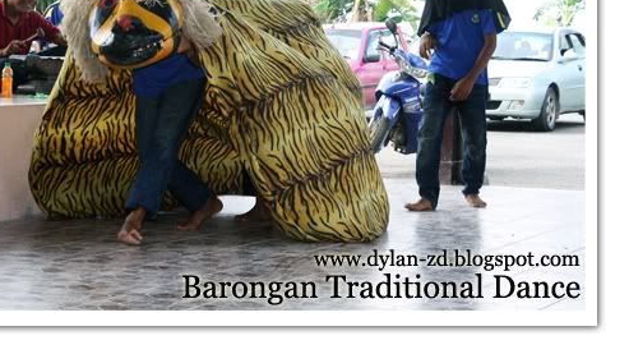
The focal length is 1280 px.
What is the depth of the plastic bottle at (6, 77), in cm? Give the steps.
Endpoints: (7, 61), (6, 97)
Physical size ≈ 22.5 cm
Size in pixels = √((7 - 6)² + (97 - 61)²) = 36 px
Depth = focal length · physical size / size in pixels = 1280 · 22.5 / 36 = 800.0 cm
